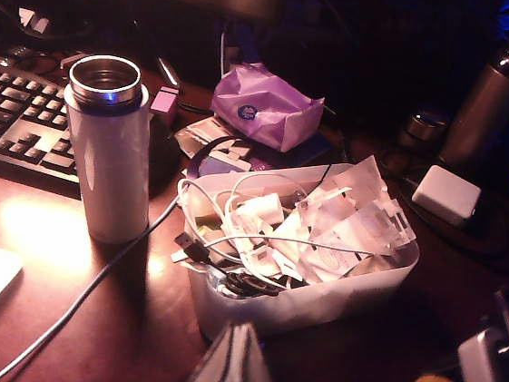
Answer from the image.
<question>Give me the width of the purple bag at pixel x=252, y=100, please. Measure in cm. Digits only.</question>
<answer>9.3</answer>
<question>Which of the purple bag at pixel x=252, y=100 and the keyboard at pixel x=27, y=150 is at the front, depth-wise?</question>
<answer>keyboard</answer>
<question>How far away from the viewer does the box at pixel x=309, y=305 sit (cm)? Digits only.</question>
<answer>39.0</answer>
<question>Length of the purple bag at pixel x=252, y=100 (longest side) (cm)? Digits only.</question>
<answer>15.2</answer>
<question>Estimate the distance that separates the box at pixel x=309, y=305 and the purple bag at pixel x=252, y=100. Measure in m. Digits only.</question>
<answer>0.297</answer>
